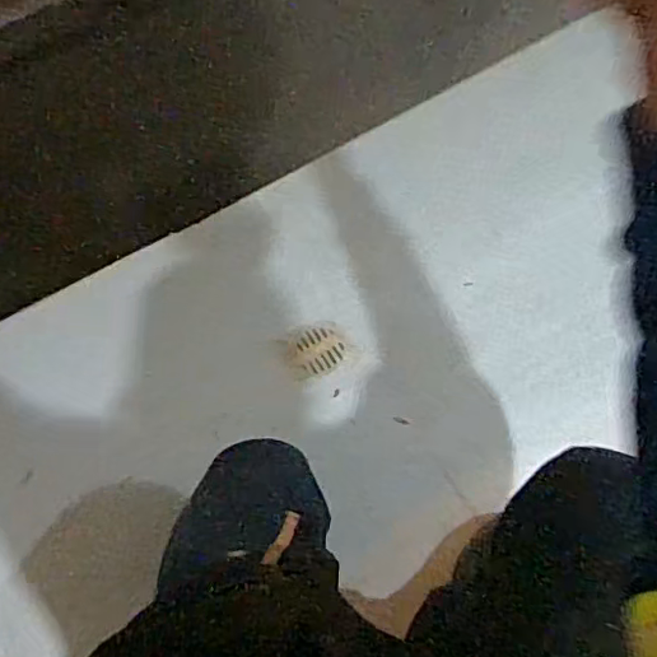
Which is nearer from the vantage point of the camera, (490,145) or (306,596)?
(306,596)

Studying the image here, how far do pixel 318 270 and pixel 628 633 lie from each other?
805 mm

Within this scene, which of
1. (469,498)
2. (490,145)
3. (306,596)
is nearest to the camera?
(306,596)

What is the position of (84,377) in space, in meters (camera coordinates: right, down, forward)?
(-0.338, 0.068, 0.983)

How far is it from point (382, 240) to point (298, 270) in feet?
0.491

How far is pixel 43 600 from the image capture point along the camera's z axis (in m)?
0.921

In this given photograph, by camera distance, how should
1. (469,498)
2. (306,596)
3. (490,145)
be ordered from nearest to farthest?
(306,596)
(469,498)
(490,145)

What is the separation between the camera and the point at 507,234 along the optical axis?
1.038m

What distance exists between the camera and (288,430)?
1.003 metres

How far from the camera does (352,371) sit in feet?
3.363

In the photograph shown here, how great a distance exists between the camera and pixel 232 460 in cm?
77.5

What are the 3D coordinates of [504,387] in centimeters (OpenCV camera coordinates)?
(25.1, 8.4, 101.5)

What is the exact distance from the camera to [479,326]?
1.056m

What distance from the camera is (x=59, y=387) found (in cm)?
97.4

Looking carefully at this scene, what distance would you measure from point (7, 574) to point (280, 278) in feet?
1.803

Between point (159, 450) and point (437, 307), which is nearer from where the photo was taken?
point (159, 450)

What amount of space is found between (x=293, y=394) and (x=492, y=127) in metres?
0.479

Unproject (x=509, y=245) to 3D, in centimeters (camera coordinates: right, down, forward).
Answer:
(26.1, -12.0, 103.6)

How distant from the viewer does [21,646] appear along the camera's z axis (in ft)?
2.951

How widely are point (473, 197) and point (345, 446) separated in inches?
16.16

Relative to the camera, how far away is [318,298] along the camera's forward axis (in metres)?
1.067

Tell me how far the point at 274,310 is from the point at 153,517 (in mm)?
338
